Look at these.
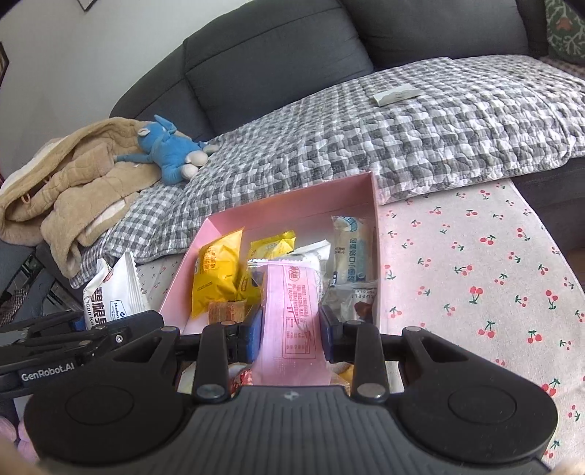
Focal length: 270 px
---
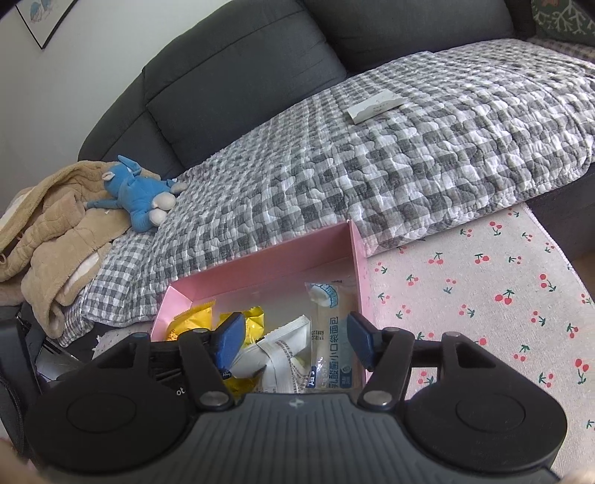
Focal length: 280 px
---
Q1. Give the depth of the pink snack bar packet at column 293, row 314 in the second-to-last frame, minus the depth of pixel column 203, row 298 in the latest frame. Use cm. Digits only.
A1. -21.9

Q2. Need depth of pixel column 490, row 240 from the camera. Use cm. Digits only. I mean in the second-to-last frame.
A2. 21.6

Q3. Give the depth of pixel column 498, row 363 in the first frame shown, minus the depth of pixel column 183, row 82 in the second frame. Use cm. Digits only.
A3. -51.6

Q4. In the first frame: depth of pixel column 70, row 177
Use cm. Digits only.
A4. 69.5

